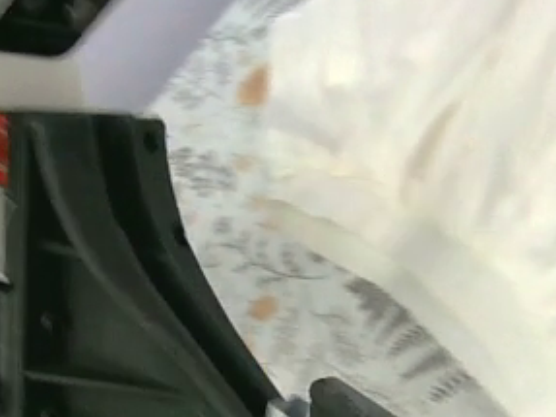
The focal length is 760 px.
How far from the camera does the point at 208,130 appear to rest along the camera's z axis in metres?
0.672

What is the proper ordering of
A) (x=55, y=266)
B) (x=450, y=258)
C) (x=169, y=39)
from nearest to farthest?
(x=55, y=266), (x=450, y=258), (x=169, y=39)

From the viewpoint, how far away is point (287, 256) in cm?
54.3

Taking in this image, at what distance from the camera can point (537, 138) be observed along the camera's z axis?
43.0 cm

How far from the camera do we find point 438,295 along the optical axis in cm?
42.7

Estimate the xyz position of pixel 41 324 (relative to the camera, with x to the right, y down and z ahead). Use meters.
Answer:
(-0.069, 0.034, 0.214)

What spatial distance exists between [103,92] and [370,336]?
430mm

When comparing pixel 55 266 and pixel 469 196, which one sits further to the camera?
pixel 469 196

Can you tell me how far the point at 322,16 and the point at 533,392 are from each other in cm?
34.3

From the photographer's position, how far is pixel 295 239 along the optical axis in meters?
0.530

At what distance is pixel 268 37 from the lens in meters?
0.683

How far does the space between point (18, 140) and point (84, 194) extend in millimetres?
23

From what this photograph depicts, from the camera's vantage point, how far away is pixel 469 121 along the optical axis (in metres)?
0.451

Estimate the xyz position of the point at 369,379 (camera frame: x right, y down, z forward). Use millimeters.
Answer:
(53, 102, 457)

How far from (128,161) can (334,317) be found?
0.285 metres

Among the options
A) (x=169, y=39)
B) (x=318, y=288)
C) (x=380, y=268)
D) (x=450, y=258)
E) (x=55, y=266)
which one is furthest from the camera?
(x=169, y=39)

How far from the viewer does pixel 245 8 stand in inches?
28.65

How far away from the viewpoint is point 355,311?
0.487 m

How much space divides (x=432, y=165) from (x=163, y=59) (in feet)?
1.361

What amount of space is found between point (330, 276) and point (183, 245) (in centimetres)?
28.2

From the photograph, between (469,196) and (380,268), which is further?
(380,268)

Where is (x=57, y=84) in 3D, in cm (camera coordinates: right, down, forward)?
(-7.0, -3.9, 23.9)
